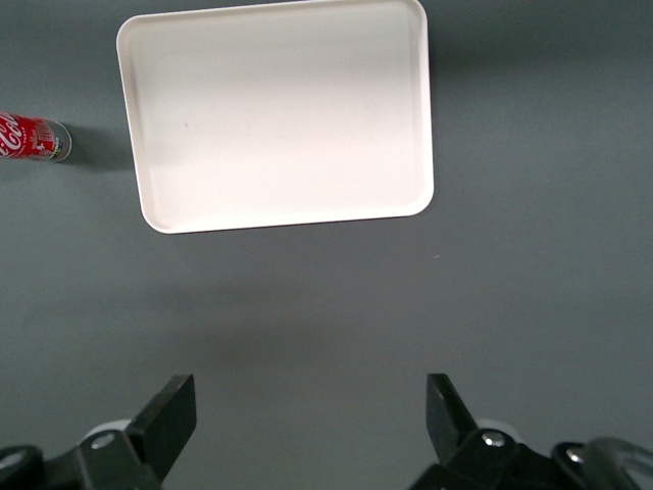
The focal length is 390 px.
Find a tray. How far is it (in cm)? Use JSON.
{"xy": [275, 112], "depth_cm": 49.6}
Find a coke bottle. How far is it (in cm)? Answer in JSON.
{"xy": [34, 138], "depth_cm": 43.8}
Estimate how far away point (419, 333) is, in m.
0.542
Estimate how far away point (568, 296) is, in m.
0.535
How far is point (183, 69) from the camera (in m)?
0.487
